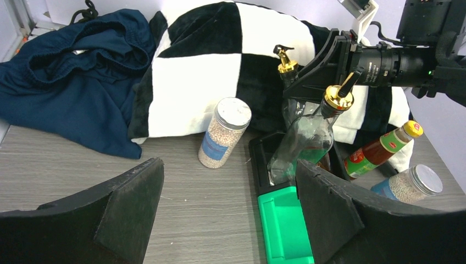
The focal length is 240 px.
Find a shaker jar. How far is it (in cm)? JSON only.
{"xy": [230, 120], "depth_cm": 35.7}
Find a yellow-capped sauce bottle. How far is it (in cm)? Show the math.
Location: (369, 157)
Edge pixels: (378, 138), (389, 158)
Apparent size = sqrt((389 - 378)^2 + (158 - 138)^2) = 23 px
True size: about 4.6 cm
Depth = focal length * true size / apparent size = 240 * 4.6 / 23 = 48.0 cm
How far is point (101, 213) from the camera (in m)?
0.078
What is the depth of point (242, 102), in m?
0.385
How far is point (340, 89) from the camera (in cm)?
30.4
